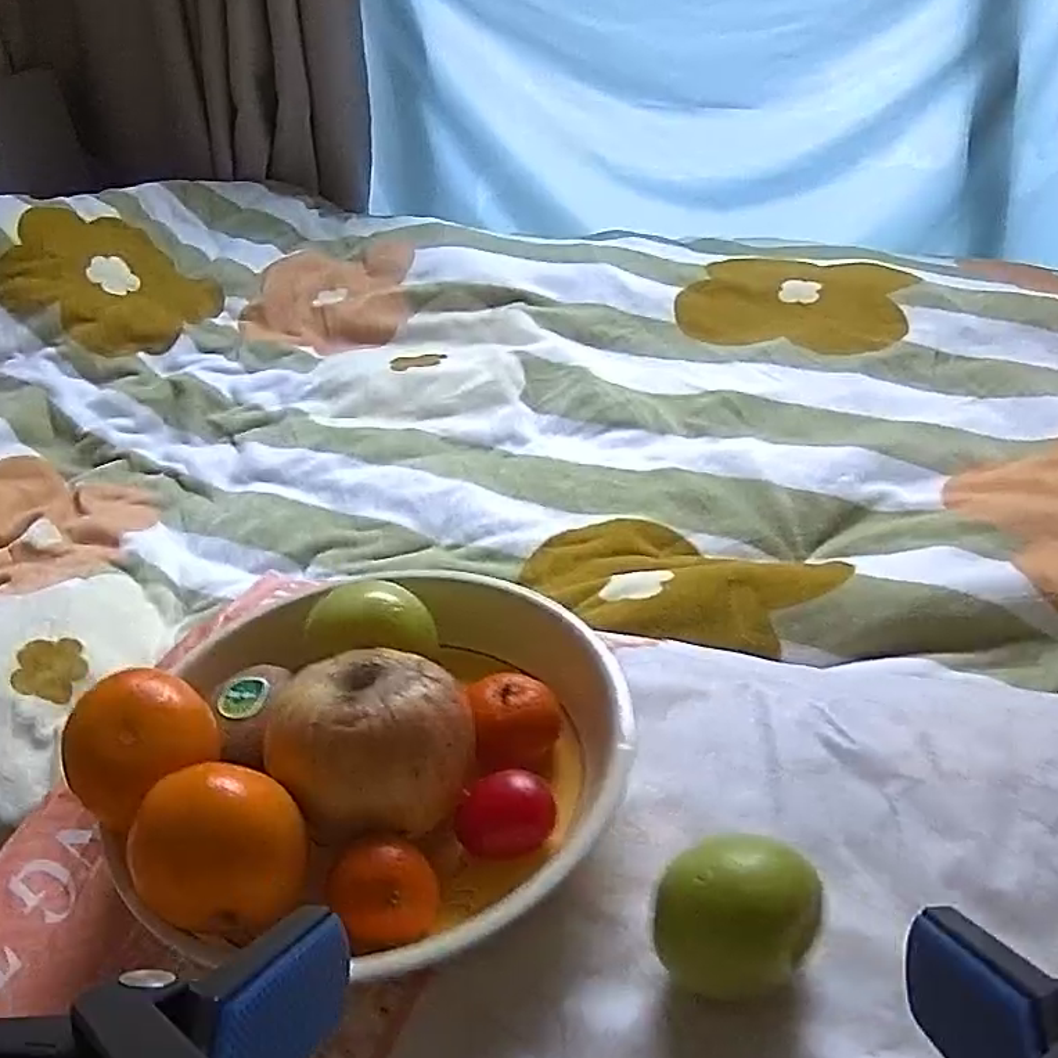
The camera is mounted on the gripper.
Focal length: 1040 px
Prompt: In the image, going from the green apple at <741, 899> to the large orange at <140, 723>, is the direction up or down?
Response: Up.

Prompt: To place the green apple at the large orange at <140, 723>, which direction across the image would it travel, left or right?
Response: Left.

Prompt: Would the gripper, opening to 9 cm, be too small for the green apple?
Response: Nope.

